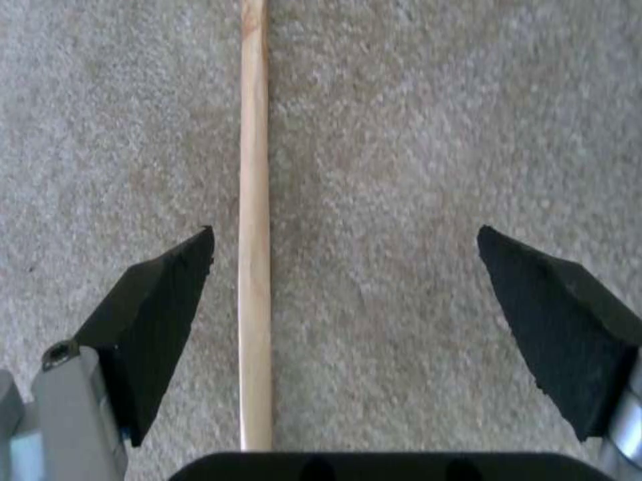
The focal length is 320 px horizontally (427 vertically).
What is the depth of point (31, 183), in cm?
23.3
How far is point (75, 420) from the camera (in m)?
0.060
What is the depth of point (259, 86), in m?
0.167
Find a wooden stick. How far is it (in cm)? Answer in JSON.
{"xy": [255, 267], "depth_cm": 16.2}
